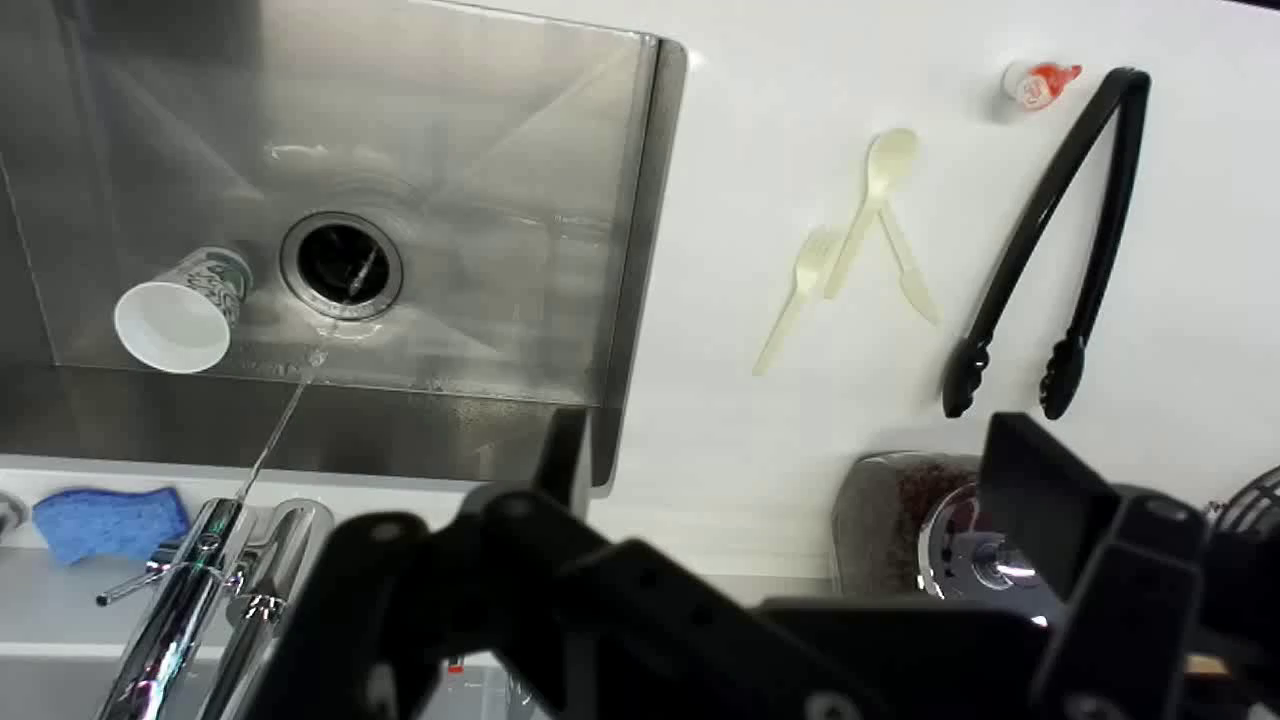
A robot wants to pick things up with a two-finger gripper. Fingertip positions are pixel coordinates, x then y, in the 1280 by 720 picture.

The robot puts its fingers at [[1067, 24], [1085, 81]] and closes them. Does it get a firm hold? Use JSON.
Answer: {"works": false, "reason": "slips"}

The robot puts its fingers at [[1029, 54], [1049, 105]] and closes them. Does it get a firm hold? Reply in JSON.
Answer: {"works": true}

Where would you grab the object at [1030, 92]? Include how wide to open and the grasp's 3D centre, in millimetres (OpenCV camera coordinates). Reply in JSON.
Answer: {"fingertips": [[1014, 51], [1048, 118]], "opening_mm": 64, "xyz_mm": [295, -211, 562]}

